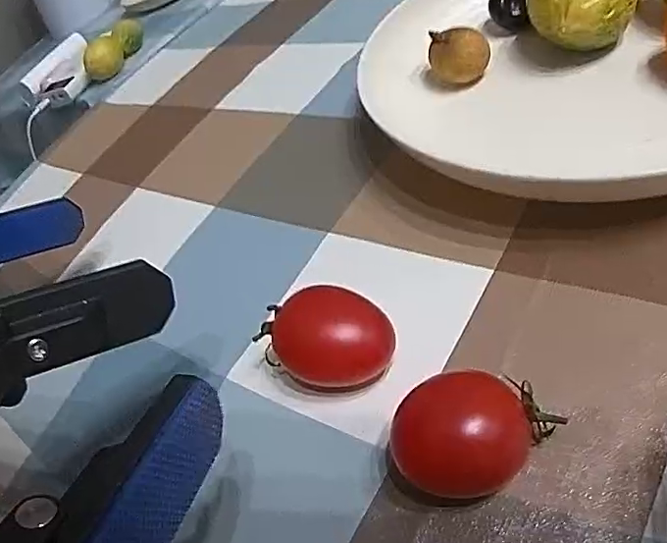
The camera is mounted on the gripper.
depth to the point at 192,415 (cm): 10.9
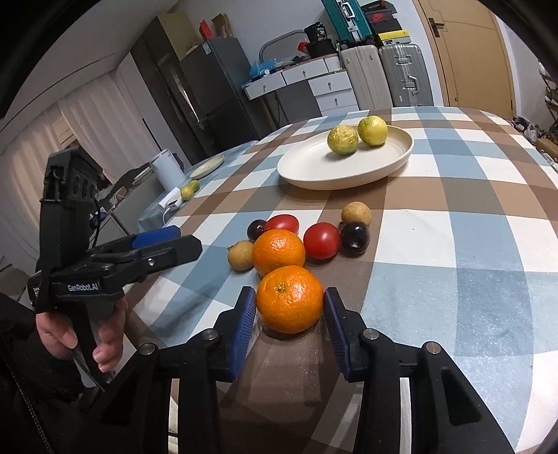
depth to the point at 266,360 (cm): 14.0
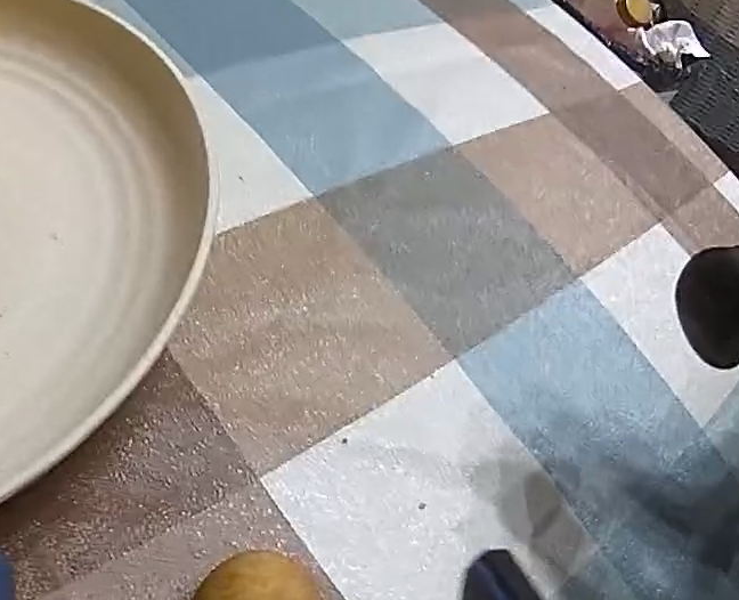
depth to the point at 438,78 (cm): 32.4
